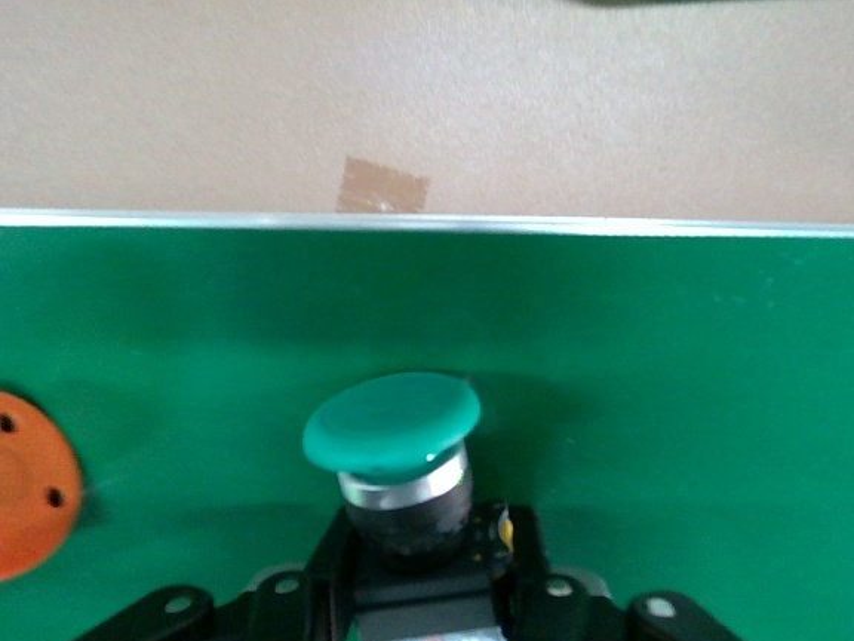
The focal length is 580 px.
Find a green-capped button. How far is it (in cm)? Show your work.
Location: (387, 428)
Edge pixels: (306, 428), (472, 428)
Size in the image = 472 - 306 = 166 px
Actual size ~ 3.6 cm
Distance from the camera = focal length * actual size / size in the image = 580 * 3.6 / 166 = 12.6 cm
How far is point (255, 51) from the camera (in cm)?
18.6
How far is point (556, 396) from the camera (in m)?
0.141
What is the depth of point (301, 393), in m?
0.142
